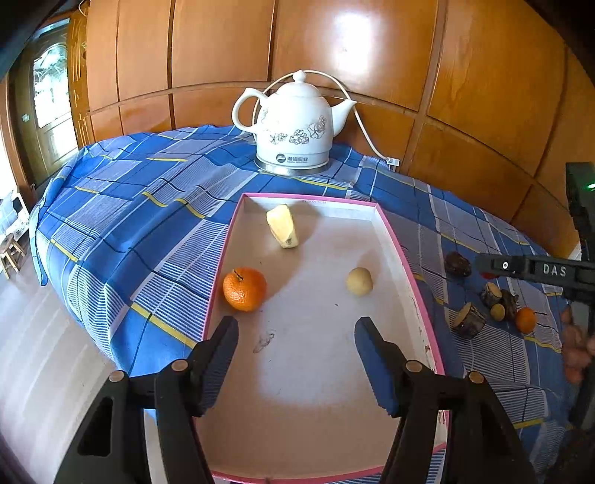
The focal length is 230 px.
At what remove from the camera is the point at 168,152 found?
47.7 centimetres

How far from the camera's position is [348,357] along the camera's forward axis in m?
0.179

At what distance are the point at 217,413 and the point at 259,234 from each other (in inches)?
7.90

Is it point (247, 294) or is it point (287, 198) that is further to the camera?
point (287, 198)

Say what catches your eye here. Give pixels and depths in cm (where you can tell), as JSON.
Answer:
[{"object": "wall panels", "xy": [372, 44]}, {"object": "tray", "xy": [388, 232], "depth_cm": 26.2}, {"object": "brown lumps", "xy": [468, 319], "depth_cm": 18.3}, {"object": "teapot", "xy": [293, 123], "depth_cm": 33.5}, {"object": "checked tablecloth", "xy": [130, 208], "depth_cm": 28.0}]

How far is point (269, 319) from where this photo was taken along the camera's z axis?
19.8 cm

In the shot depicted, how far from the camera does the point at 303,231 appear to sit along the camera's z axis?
0.285 meters

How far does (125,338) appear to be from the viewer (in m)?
0.170

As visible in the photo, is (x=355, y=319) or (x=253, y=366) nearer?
(x=253, y=366)

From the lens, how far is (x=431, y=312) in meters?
0.197

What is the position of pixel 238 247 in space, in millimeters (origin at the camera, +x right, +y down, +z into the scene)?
(-63, -14, 249)

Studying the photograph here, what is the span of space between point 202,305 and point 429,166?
0.573 m

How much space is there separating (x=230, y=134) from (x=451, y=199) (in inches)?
23.89

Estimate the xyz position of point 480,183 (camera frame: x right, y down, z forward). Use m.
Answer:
(0.484, -0.199, 0.427)

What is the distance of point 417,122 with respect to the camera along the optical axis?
416 millimetres

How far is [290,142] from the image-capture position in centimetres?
35.4

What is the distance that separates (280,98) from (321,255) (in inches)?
11.37

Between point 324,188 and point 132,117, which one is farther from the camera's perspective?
point 132,117
